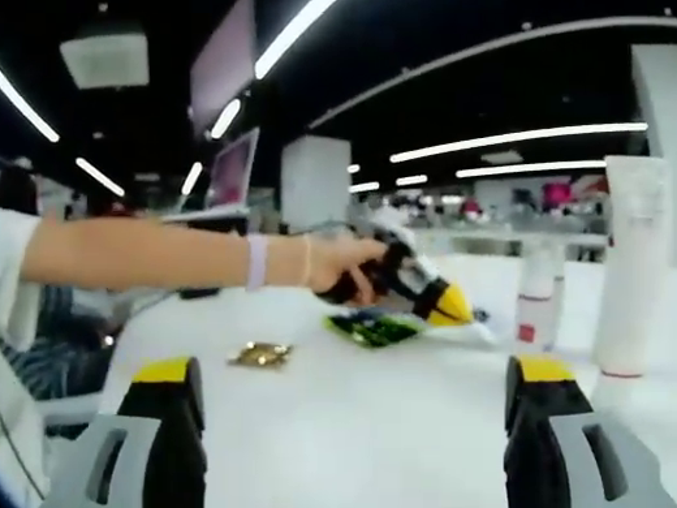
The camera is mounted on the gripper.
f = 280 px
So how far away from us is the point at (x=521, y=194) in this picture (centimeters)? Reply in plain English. I'd estimate 420.5 centimetres.
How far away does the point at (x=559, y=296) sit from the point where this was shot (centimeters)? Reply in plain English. Roughly 21.9 centimetres from the viewpoint.
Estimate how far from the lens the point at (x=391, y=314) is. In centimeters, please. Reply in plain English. 41.1 centimetres.
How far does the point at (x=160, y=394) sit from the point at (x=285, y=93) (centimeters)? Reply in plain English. Around 422.5 centimetres.
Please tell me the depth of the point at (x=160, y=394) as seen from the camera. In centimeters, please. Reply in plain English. 6.8 centimetres or so.
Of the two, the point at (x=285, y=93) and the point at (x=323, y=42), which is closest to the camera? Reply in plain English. The point at (x=323, y=42), by the look of it.
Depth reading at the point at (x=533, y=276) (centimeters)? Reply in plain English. Roughly 17.5 centimetres from the viewpoint.
